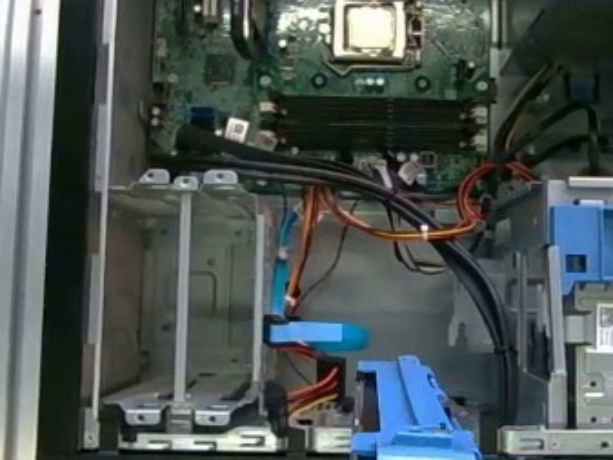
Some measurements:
What distance separates the surface at (473, 270) from the camera? Use centimetres. Number only.
40.9
What's the z-distance of the surface at (19, 2) from the camera? Use centimetres. Number only.
55.9
What's the depth of the surface at (410, 10) in this frame? Use centimetres. Number only.
51.9
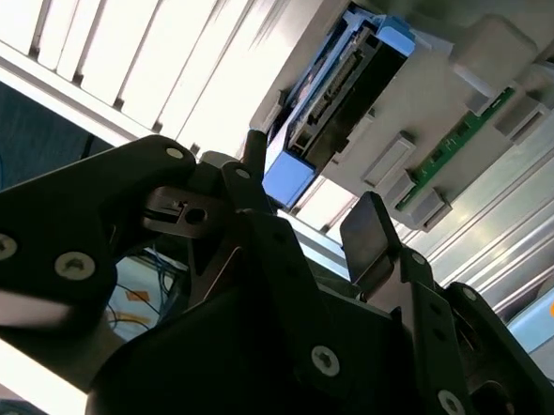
What distance separates the surface at (459, 1) from the camera? Use centimetres. Number only.
27.7
What's the z-distance of the surface at (361, 329) from the camera? Use centimetres. Number only.
8.4
What's the depth of the surface at (295, 132) in this frame? Use centimetres. Number only.
18.9
